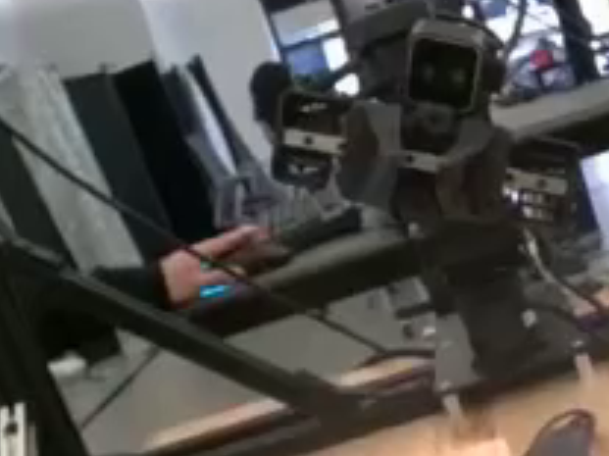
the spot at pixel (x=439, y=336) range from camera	32.1 in.
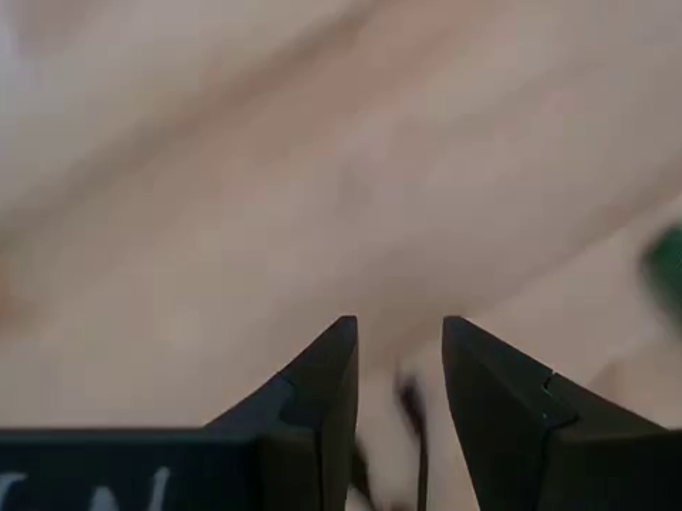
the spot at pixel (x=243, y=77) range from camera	8.0 in.
